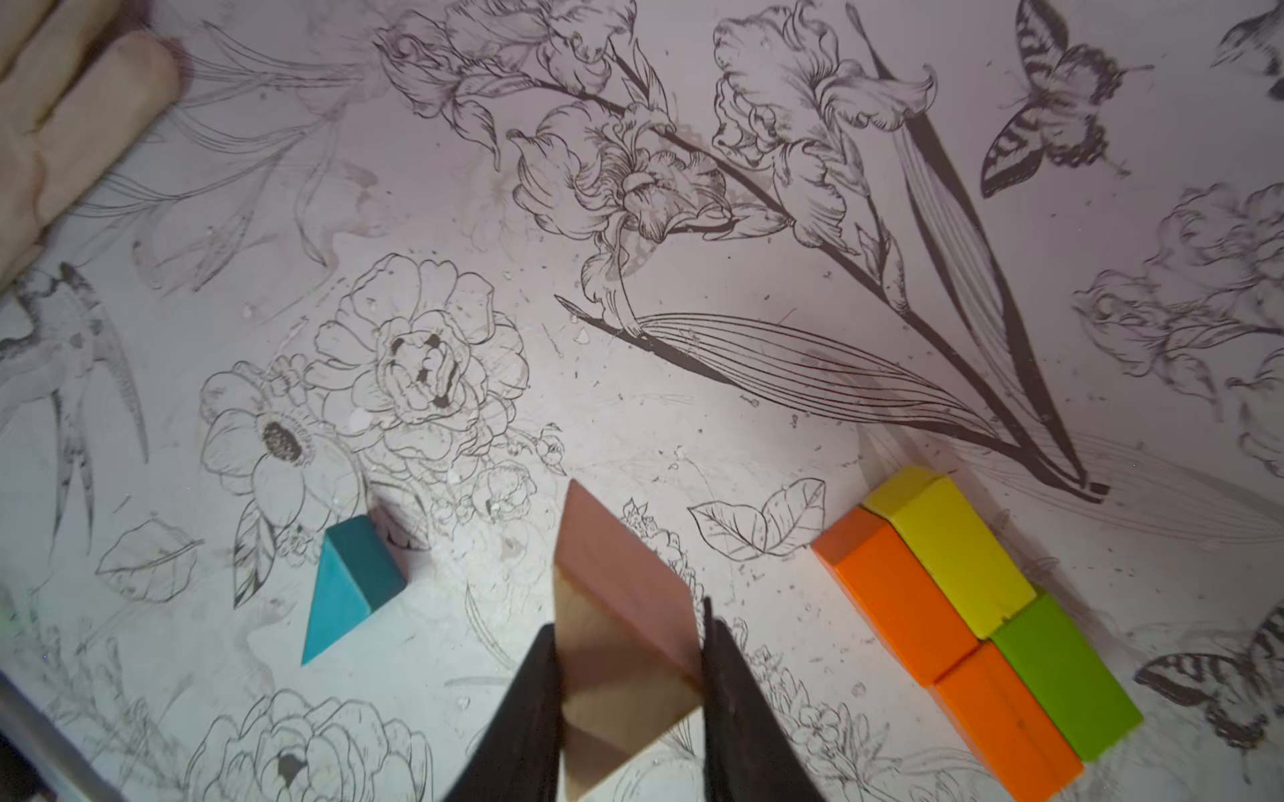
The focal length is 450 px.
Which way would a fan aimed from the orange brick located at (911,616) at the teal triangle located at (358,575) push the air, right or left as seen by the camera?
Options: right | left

left

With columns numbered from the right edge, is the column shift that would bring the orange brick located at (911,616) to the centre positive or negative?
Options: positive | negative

positive

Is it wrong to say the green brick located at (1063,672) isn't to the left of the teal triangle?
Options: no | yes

no

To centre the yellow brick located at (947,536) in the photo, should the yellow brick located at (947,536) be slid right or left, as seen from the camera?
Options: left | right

left

